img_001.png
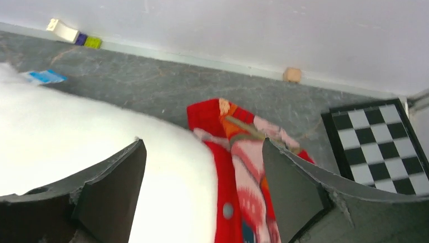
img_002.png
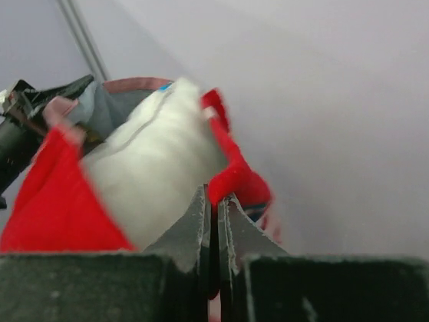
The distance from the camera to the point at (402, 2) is 42.2 centimeters.
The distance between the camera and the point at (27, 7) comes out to 91.1 centimeters.
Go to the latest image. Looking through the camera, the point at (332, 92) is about 54.9 centimeters away.
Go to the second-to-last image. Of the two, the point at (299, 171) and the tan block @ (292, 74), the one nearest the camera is the point at (299, 171).
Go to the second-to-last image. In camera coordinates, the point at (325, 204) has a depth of 7.3 centimeters.
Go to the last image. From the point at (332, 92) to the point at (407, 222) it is 27.7 centimeters.
